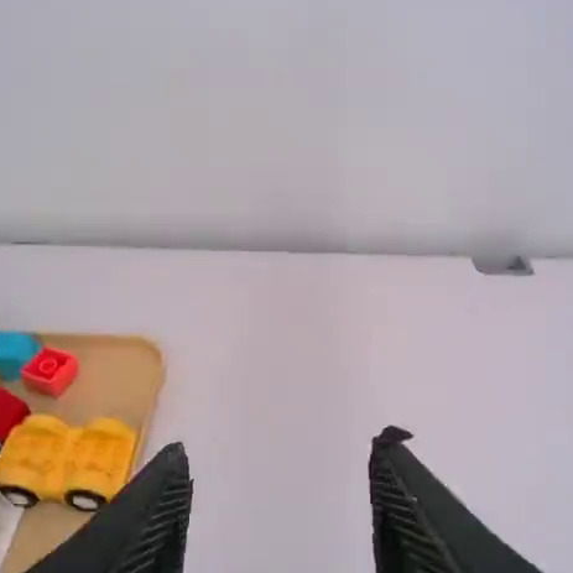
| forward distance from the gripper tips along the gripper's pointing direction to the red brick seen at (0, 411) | 22 cm |
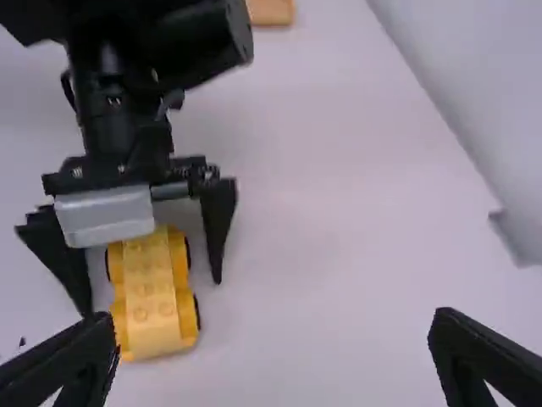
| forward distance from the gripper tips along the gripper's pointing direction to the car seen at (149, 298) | 11 cm |
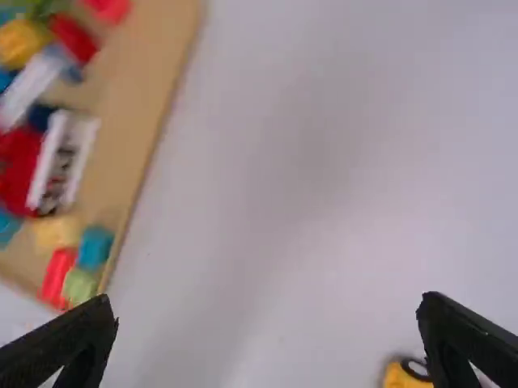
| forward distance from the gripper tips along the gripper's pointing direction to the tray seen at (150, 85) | 27 cm |
